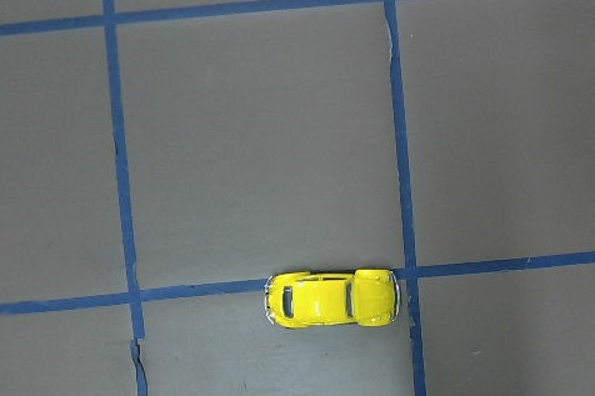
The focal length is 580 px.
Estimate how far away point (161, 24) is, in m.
0.49
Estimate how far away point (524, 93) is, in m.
0.49
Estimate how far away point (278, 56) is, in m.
0.49
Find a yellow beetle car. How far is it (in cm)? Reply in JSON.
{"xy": [305, 299], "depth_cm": 46.0}
